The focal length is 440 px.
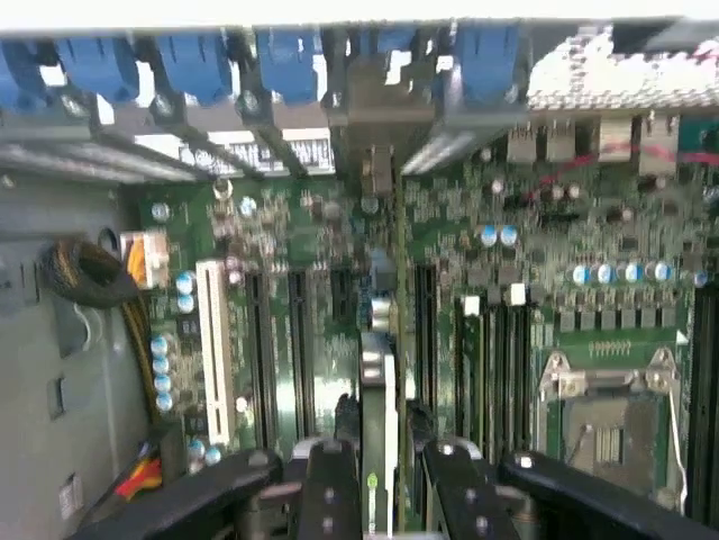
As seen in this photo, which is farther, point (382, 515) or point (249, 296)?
point (249, 296)

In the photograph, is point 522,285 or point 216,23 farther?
point 522,285

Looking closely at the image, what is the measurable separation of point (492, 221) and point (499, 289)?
3.5 centimetres

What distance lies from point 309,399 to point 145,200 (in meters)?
0.125

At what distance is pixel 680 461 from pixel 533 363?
0.098m

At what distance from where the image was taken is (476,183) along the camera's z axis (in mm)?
214

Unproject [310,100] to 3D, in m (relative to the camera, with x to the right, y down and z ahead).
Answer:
(-0.011, -0.039, 0.100)

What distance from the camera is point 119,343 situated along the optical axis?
0.203 metres

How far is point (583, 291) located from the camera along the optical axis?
221mm

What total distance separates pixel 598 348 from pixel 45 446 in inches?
9.58

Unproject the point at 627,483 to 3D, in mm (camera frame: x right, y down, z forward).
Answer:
(142, 110, 231)

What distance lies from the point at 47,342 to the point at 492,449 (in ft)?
0.669

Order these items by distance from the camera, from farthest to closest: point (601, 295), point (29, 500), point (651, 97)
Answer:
point (601, 295) > point (651, 97) > point (29, 500)

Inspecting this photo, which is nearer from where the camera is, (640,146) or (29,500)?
(29,500)

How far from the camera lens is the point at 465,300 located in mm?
202

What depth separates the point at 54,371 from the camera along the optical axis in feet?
0.519

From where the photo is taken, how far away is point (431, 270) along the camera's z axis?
21.5 cm

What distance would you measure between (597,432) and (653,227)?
0.108 metres

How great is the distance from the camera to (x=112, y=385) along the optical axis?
0.195 meters

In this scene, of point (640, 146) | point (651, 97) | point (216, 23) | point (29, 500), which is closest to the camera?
point (216, 23)

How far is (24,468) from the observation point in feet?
0.468

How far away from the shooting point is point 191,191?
21.1 centimetres

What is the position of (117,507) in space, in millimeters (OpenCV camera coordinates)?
(-96, 93, 174)
